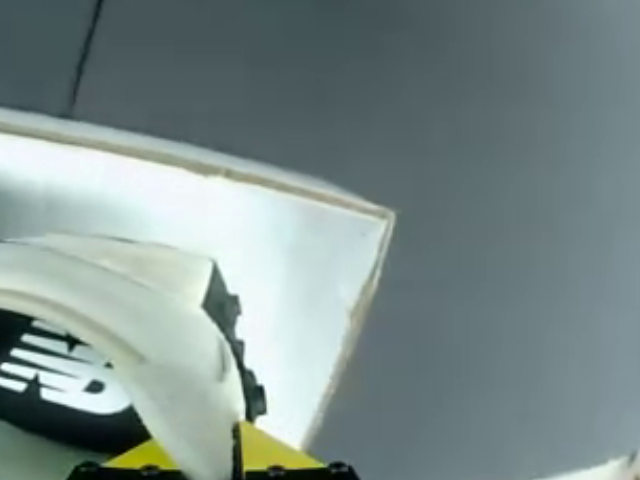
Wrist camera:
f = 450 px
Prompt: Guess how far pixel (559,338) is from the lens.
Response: roughly 17.7 in

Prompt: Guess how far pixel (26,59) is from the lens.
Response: roughly 8.3 in

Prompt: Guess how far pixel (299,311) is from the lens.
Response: roughly 8.2 in

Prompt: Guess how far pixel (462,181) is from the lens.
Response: roughly 13.4 in

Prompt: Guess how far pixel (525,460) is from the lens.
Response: roughly 20.1 in

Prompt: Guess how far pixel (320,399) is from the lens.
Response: roughly 9.0 in

